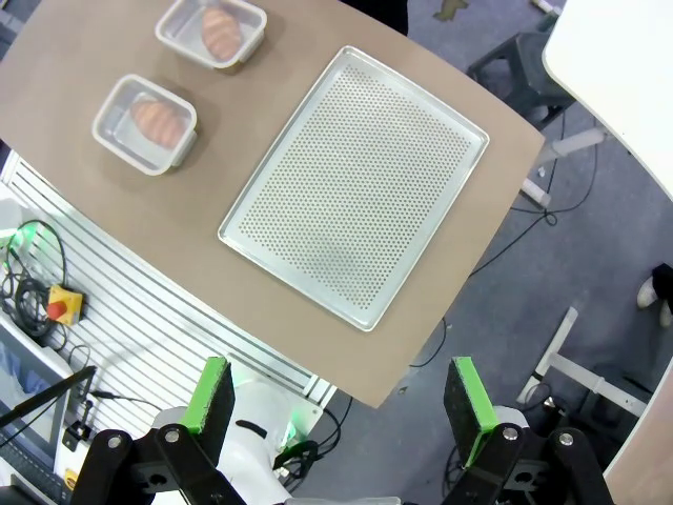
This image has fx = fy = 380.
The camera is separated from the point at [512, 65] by one hundred thirteen centimetres.
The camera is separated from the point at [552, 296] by one hundred fifty-five centimetres.
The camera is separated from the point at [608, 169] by one hundred fifty-two centimetres.
